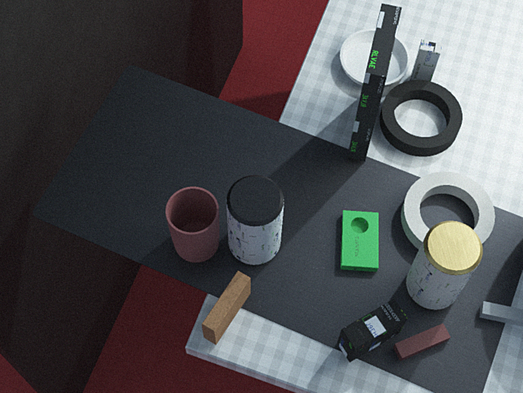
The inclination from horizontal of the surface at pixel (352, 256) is 0°.
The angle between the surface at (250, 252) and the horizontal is 90°.
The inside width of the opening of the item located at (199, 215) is 2.3 inches.
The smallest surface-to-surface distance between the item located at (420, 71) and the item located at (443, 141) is 0.2 inches.
